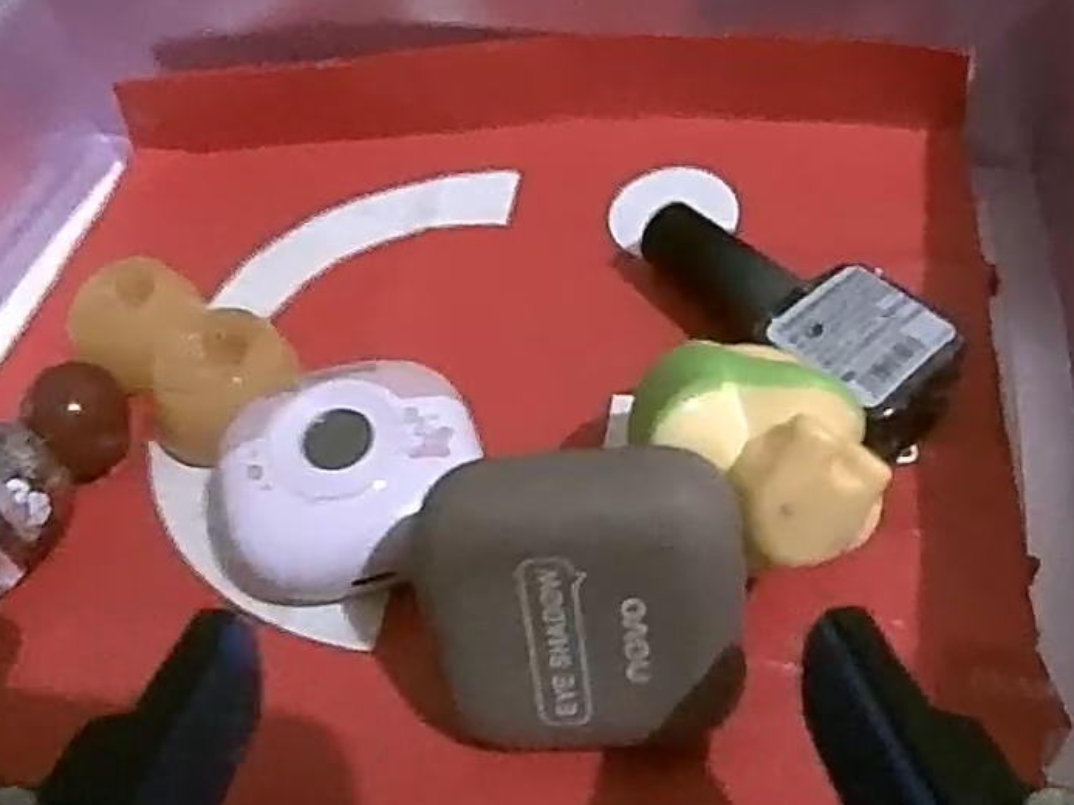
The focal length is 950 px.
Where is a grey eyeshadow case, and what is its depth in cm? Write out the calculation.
Location: (581, 584)
Opposite edges: (422, 609), (745, 588)
Size in the image = √((745 - 422)² + (609 - 588)²) = 324 px
True size ≈ 4.7 cm
Depth = focal length × true size / size in the image = 950 × 4.7 / 324 = 13.8 cm
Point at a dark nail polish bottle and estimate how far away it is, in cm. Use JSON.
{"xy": [855, 325], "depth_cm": 17.6}
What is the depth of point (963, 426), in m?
0.179
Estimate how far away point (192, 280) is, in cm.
24.8
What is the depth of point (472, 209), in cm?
24.8
